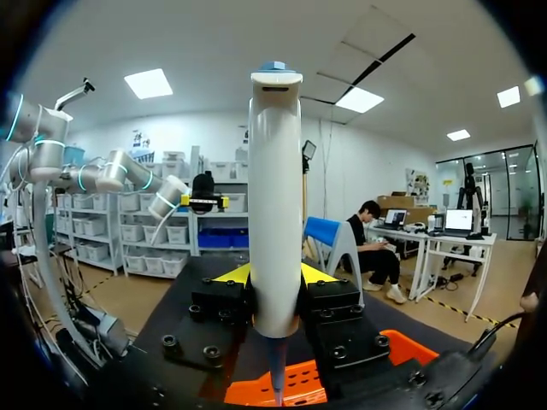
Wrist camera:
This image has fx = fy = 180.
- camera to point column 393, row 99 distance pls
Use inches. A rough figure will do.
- 82 in
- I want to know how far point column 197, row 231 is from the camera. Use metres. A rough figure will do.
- 2.05 m
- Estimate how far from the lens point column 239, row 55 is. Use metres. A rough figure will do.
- 1.47 m
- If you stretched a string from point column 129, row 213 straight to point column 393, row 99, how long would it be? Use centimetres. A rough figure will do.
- 418 cm
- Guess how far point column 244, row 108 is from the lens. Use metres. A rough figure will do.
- 2.74 m
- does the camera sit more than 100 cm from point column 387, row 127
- yes
